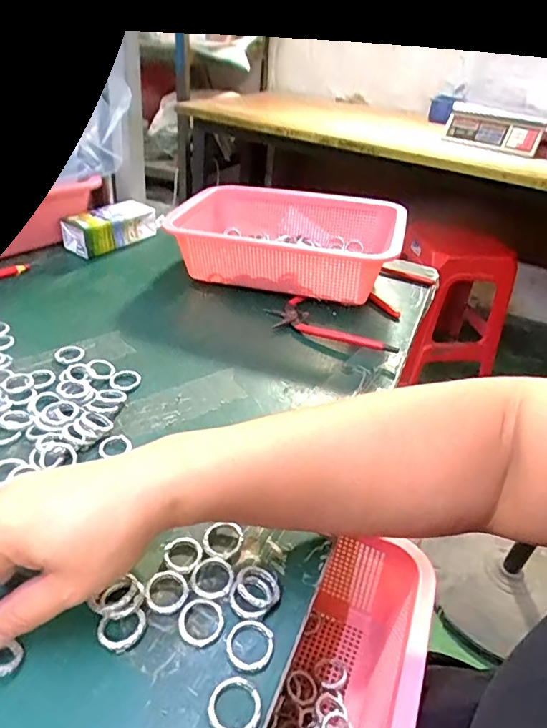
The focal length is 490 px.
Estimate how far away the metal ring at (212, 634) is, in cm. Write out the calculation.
Opposite edges: (200, 598), (200, 649)
Actual size ≈ 2.8 cm
Apparent size = 649 - 598 = 51 px
Distance = focal length · actual size / apparent size = 490 · 2.8 / 51 = 26.9 cm
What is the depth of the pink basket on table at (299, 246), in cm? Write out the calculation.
Opposite edges: (161, 223), (399, 255)
Actual size ≈ 30.0 cm
Apparent size = √((399 - 161)² + (255 - 223)²) = 240 px
Distance = focal length · actual size / apparent size = 490 · 30.0 / 240 = 61.2 cm
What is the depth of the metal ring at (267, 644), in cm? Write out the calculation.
Opposite edges: (249, 620), (249, 673)
Actual size ≈ 2.8 cm
Apparent size = 673 - 620 = 53 px
Distance = focal length · actual size / apparent size = 490 · 2.8 / 53 = 25.9 cm
